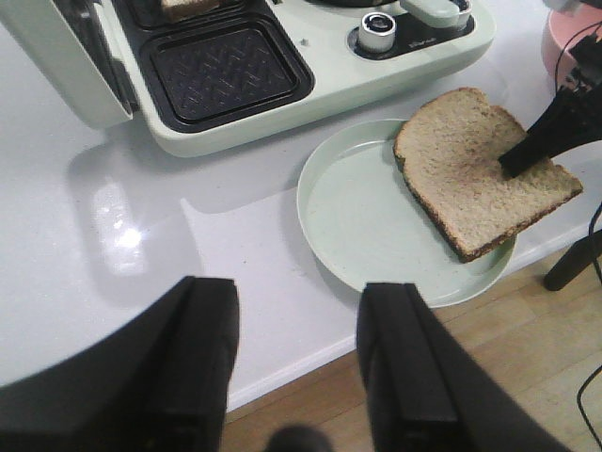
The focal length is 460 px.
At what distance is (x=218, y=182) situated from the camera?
1.375 ft

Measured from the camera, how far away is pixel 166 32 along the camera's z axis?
0.435 m

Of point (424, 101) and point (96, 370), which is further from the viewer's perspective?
point (424, 101)

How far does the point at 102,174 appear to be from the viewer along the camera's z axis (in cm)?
41.9

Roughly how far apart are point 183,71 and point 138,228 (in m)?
0.145

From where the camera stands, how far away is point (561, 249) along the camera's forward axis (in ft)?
1.311

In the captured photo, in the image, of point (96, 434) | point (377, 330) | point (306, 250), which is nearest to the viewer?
point (96, 434)

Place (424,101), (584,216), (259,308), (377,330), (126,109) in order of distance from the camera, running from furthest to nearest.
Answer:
(424,101) → (584,216) → (259,308) → (126,109) → (377,330)

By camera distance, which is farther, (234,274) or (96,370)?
(234,274)

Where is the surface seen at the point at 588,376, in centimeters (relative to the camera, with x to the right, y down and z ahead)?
(69.8, 41.7, 113.1)

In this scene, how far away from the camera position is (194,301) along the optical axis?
0.104 meters

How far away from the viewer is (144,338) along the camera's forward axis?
0.084m

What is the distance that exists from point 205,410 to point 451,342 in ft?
0.157

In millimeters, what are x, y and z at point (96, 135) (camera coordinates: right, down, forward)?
(-195, -66, 441)

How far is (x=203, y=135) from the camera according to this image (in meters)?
0.373

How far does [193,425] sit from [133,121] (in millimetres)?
421

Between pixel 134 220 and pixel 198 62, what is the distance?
153mm

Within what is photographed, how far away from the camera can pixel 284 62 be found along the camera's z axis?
1.376 ft

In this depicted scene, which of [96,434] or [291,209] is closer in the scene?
[96,434]

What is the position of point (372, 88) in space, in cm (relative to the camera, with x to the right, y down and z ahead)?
(6.5, -10.7, 42.1)

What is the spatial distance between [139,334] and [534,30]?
59.6 cm

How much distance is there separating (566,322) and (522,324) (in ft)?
0.387

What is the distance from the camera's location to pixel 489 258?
37.9cm
